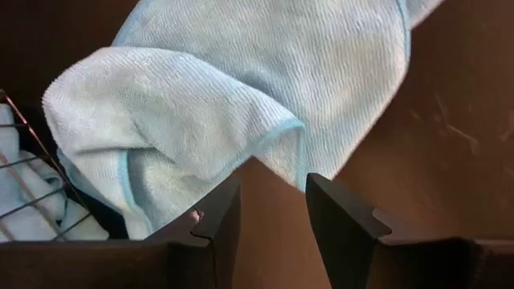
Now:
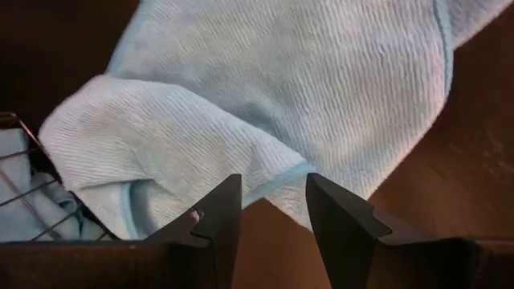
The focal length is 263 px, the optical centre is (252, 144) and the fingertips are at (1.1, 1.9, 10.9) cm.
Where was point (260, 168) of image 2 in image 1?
[259, 121]
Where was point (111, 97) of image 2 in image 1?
[121, 60]
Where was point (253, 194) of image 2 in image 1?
[248, 150]
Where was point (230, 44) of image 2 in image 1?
[233, 21]
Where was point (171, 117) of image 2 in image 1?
[178, 77]
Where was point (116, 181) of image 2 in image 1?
[116, 146]
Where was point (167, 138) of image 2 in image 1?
[173, 97]
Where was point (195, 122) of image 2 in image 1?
[201, 81]
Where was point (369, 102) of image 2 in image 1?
[348, 69]
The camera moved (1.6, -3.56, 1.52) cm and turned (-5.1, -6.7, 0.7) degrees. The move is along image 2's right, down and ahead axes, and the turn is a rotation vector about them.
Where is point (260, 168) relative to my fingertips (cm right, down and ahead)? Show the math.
Same point in image 1: (259, 121)
Lens distortion: small
Corrected for the turn = (259, 121) rotated by (5.1, 6.7, -0.7) degrees = (290, 97)
Shift in y = 97 - 168 = -71 px
Pixels from centre = 97 - 144 = -47 px
Depth = (focal length · move down - pixels from centre · move ahead) / shift = (263 · (-3.56) - (-47) · 1.52) / (-71) = (-936.28 - (-71.44)) / (-71) = -864.84 / (-71) = 12.2 cm
Right of the camera = (x - centre x) · depth / focal length = (260 - 252) · 12.2 / 263 = 0.4 cm
Down from the camera = (y - centre y) · depth / focal length = (168 - 144) · 12.2 / 263 = 1.1 cm
Offset = (right, down, depth) - fingertips = (0.4, 1.1, 12.2) - (1.1, 1.9, 10.9) = (-0.7, -0.8, 1.3) cm
Is that point where the fingertips would close? maybe
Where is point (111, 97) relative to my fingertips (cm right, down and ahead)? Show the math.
Same point in image 1: (121, 60)
Lens distortion: small
Corrected for the turn = (121, 60) rotated by (5.1, 6.7, -0.7) degrees = (153, 40)
Shift in y = 40 - 97 = -57 px
Pixels from centre = 40 - 144 = -104 px
Depth = (focal length · move down - pixels from centre · move ahead) / shift = (263 · (-3.56) - (-104) · 1.52) / (-57) = (-936.28 - (-158.08)) / (-57) = -778.2 / (-57) = 13.7 cm
Right of the camera = (x - centre x) · depth / focal length = (111 - 252) · 13.7 / 263 = -7.3 cm
Down from the camera = (y - centre y) · depth / focal length = (97 - 144) · 13.7 / 263 = -2.4 cm
Offset = (right, down, depth) - fingertips = (-7.3, -2.4, 13.7) - (1.1, 1.9, 10.9) = (-8.4, -4.3, 2.8) cm
Is that point where the fingertips would close? no
